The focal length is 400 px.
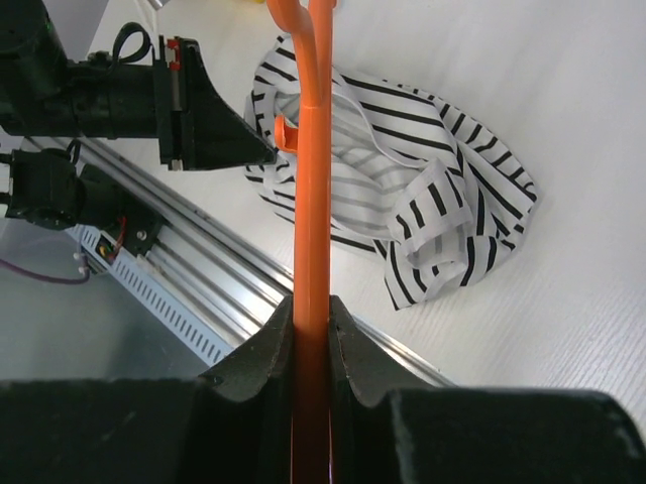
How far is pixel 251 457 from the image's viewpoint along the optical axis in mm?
57

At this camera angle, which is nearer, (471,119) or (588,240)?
(588,240)

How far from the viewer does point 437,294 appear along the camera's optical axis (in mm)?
370

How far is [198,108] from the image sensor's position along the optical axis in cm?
30.5

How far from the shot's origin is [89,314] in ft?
1.929

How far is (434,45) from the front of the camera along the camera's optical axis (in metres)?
0.391

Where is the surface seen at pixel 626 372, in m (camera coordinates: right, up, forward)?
(0.235, -0.098, 0.302)

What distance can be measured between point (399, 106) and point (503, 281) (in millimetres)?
184

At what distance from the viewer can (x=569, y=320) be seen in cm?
32.2

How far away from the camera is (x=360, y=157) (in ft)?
1.204

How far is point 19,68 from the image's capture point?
226 millimetres

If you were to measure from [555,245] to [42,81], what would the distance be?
394mm

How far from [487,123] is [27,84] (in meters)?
0.355

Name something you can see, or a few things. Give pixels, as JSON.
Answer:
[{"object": "hanger", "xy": [314, 151]}]

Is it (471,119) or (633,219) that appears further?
(471,119)

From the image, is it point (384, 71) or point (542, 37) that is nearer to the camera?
point (542, 37)

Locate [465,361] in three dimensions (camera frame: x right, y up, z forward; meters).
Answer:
(0.128, -0.105, 0.354)
